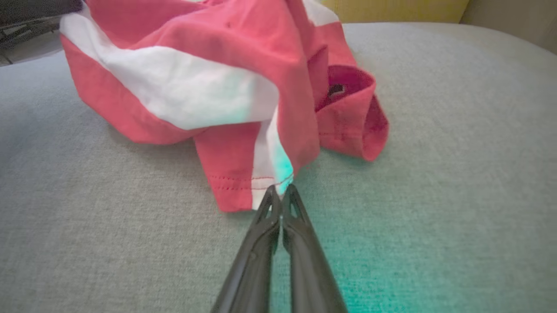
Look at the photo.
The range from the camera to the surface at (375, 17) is 42.7 centimetres.
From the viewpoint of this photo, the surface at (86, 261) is 10.9 centimetres away.
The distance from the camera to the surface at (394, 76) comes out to 19.5 centimetres.
